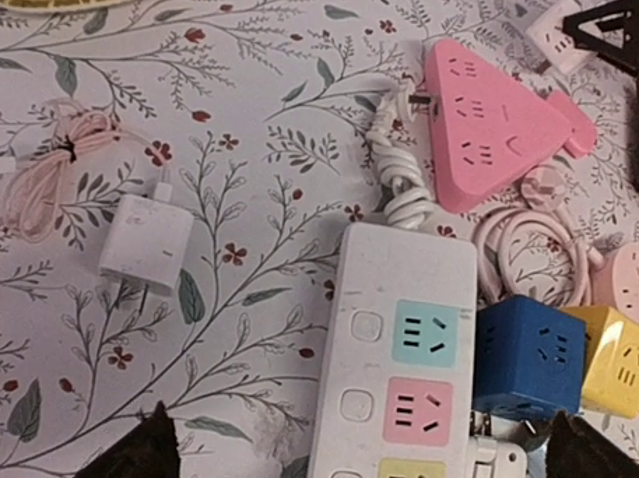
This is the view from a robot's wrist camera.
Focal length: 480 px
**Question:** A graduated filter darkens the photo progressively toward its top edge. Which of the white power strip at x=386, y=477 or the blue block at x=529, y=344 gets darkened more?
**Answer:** The blue block.

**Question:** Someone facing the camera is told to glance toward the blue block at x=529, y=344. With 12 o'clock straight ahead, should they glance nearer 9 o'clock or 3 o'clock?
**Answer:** 9 o'clock.

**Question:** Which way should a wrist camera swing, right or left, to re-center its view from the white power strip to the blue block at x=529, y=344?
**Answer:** Right.

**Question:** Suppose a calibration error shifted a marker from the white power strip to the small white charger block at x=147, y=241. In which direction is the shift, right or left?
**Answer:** Left.

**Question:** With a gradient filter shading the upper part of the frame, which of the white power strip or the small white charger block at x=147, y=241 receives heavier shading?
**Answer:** The small white charger block.

